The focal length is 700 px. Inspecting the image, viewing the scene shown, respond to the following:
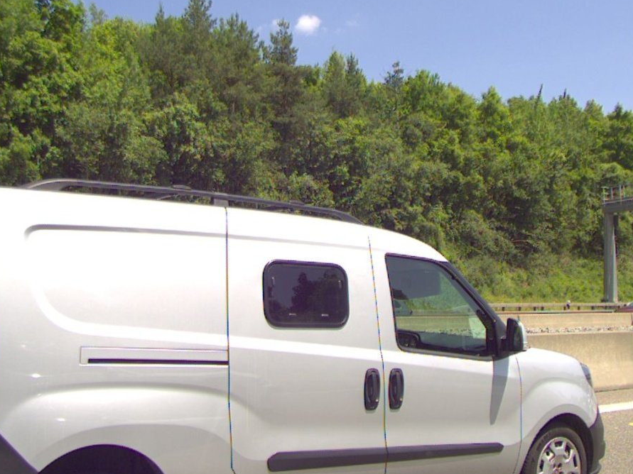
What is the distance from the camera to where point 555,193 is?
57.4 metres

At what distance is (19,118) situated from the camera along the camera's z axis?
3450cm

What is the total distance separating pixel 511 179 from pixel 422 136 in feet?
25.8

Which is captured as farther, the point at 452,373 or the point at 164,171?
the point at 164,171

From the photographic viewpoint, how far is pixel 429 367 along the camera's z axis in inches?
157

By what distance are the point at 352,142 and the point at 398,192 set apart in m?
4.49

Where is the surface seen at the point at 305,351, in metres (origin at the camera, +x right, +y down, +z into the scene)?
(-0.06, 0.56, 3.52)

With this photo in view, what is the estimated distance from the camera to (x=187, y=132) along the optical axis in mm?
38906

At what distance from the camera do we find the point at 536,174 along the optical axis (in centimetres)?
5490

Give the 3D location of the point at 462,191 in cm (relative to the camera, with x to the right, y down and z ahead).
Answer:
(1020, -306, 5120)

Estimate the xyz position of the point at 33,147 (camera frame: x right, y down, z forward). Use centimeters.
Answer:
(-1437, -435, 3445)

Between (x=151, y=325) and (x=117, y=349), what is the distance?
0.19 metres

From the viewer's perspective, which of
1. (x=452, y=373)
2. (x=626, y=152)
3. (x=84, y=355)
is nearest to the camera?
(x=84, y=355)

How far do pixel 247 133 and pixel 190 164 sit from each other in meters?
3.76

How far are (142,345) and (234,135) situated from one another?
39.5m

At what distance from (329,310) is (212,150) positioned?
40.5 m

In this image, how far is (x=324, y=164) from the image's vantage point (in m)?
46.7

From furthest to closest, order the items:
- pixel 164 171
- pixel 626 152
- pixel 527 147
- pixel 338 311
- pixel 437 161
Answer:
pixel 626 152 → pixel 527 147 → pixel 437 161 → pixel 164 171 → pixel 338 311

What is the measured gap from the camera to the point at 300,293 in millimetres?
3532

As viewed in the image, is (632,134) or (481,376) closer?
(481,376)

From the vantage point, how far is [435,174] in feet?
164

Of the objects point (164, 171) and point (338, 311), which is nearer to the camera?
point (338, 311)

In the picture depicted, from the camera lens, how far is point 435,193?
170 feet
